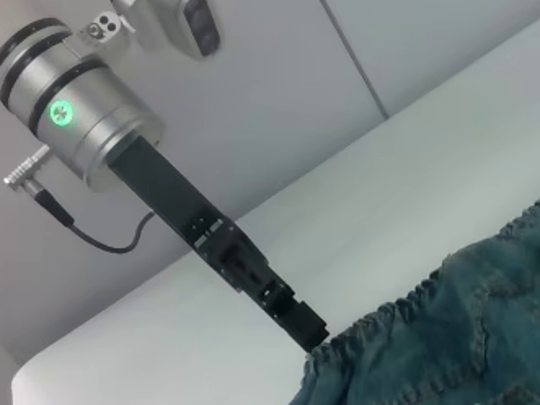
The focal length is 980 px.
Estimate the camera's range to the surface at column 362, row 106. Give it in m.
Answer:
Approximately 0.855 meters
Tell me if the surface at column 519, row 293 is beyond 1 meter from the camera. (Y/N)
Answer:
N
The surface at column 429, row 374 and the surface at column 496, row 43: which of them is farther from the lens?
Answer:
The surface at column 496, row 43
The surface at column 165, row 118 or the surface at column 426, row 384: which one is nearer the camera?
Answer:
The surface at column 426, row 384
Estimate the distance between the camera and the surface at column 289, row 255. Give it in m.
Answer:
Approximately 0.726 meters
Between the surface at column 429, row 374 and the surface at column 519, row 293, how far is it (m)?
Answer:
Approximately 0.061 meters
